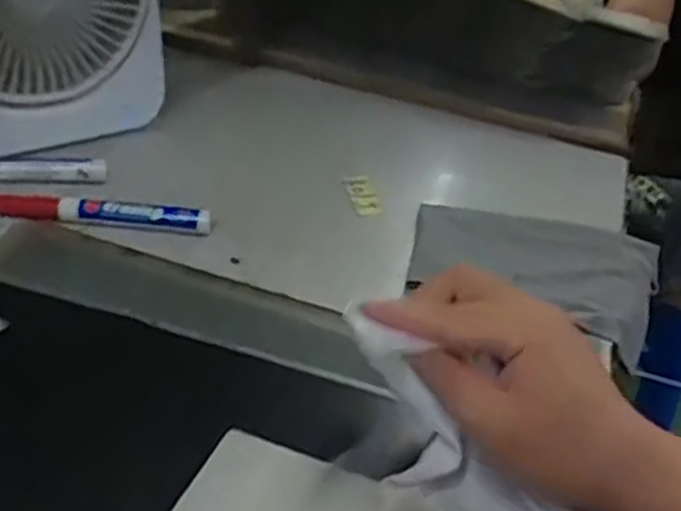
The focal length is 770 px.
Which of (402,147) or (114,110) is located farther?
(402,147)

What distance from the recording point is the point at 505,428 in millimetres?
346

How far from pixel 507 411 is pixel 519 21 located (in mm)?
537

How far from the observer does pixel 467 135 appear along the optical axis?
759 millimetres

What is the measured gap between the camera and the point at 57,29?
562 mm

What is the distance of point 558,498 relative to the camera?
347 millimetres

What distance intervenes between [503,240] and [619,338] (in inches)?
4.42

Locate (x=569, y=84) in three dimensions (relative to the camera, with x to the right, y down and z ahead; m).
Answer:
(0.229, -0.171, 0.771)

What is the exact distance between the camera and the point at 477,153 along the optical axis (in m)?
0.776

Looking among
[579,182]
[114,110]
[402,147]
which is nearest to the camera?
[114,110]

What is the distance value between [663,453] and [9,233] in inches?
16.02

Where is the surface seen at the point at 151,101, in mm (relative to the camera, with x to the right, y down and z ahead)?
(-155, -126, 636)

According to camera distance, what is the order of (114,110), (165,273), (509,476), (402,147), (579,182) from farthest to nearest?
(402,147), (579,182), (114,110), (165,273), (509,476)

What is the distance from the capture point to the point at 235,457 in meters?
0.341

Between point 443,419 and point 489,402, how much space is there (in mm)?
27

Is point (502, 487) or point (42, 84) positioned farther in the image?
point (42, 84)

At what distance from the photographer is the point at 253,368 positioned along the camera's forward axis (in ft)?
1.437

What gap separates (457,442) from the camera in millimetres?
361

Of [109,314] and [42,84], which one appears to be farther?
[42,84]

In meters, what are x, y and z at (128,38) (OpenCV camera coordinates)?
(-0.163, -0.167, 0.598)

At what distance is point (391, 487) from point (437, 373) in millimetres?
56

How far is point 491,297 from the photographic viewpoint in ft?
1.177
